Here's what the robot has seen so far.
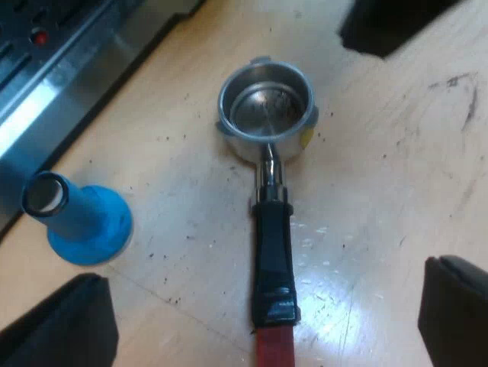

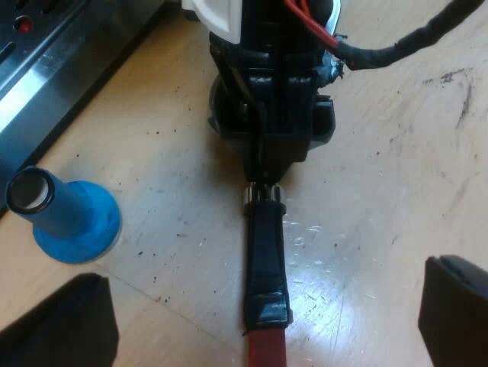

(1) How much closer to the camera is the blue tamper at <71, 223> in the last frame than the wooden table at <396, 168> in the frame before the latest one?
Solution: 5.6cm
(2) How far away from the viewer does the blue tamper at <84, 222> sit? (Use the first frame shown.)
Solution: about 25.4cm
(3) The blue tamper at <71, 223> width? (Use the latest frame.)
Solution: about 4.5cm
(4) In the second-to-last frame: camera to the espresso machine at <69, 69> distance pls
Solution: about 27.6cm
